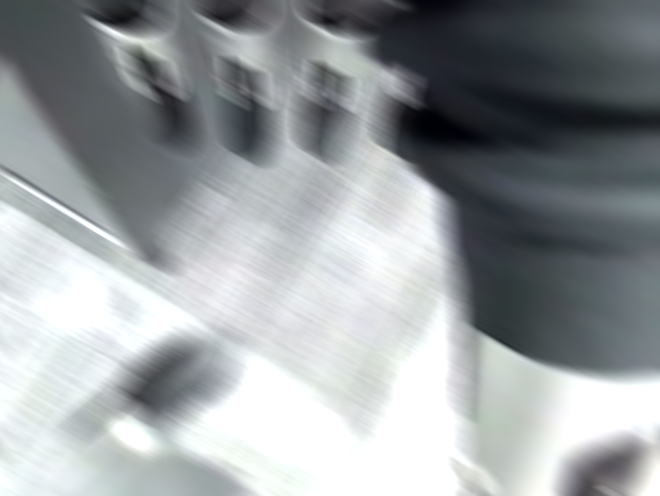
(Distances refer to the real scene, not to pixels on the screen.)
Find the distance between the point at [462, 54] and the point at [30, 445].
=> The distance is about 26.1 in.
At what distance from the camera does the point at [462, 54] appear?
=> Roughly 2.5 in from the viewpoint.
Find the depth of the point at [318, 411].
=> Maybe 24.2 in.
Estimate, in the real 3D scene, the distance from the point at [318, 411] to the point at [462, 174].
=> Around 22.7 in, point to point.
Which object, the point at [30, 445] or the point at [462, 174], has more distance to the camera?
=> The point at [30, 445] is the farther one.
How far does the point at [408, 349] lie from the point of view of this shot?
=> The depth is 25.7 in.
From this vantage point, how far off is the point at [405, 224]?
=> Looks like 27.0 in.
